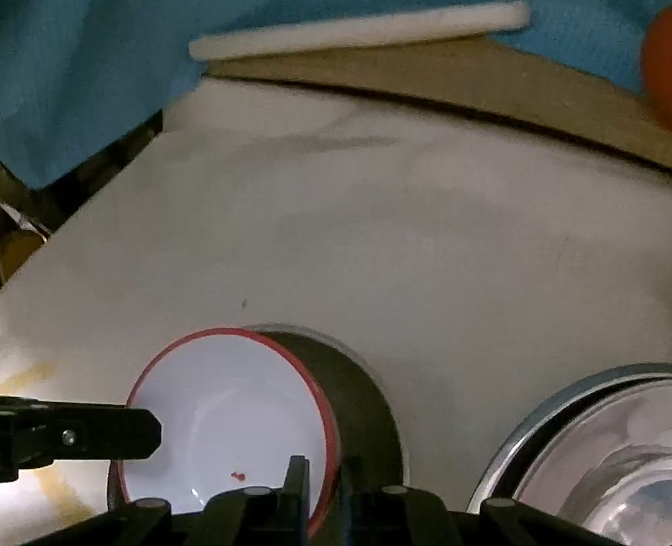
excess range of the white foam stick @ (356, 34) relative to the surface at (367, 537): 18.6 cm
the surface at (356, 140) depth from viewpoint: 32.1 cm
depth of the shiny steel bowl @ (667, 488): 15.2 cm
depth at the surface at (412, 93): 26.2 cm
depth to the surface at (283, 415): 15.4 cm
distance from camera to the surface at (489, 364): 21.3 cm
